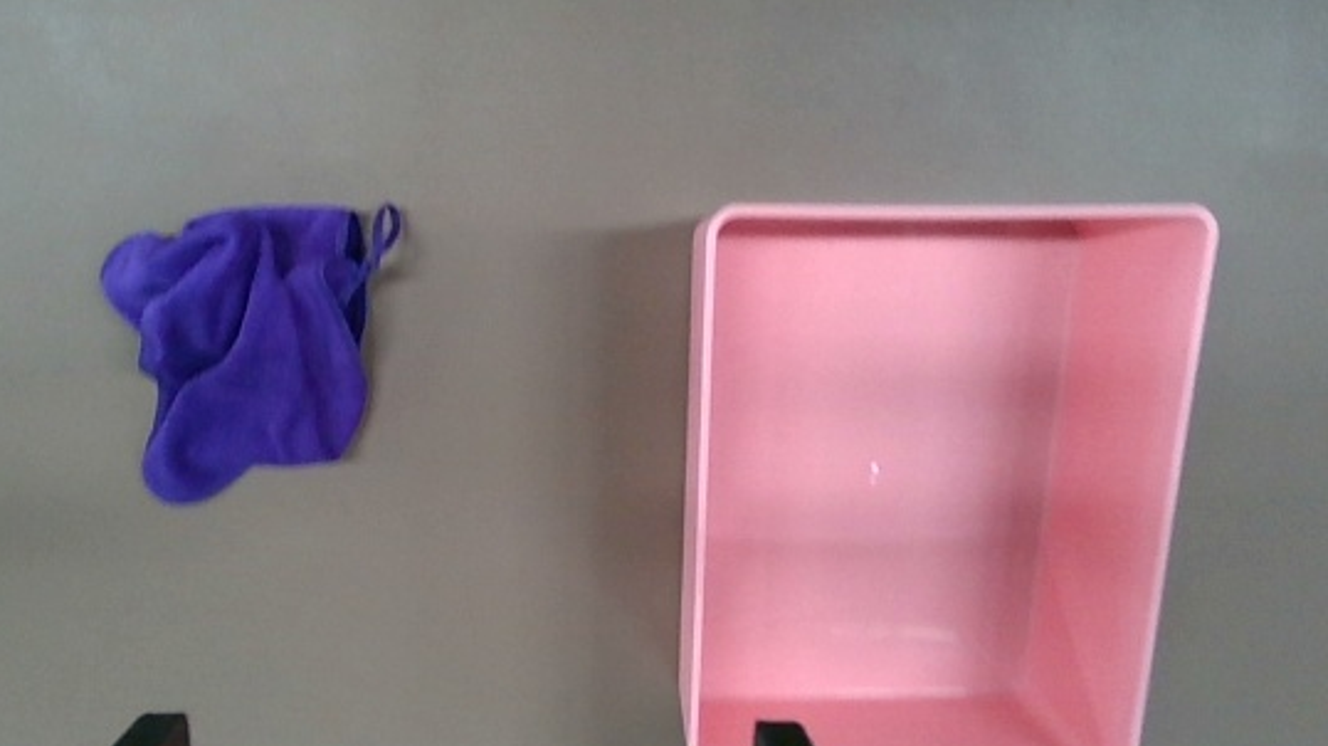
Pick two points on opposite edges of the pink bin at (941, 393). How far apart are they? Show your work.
Physical size ≈ 24.4 cm
Edge pixels: (687, 510), (1173, 510)
Apparent size = 1173 - 687 = 486 px
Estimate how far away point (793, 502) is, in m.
0.575
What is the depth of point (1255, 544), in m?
0.587
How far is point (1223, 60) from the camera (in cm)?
52.2
